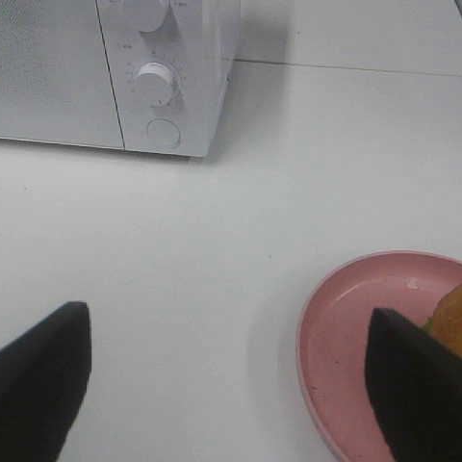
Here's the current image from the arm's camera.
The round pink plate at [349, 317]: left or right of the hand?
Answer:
right
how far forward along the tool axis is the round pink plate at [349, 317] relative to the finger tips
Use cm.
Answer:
about 24.3 cm
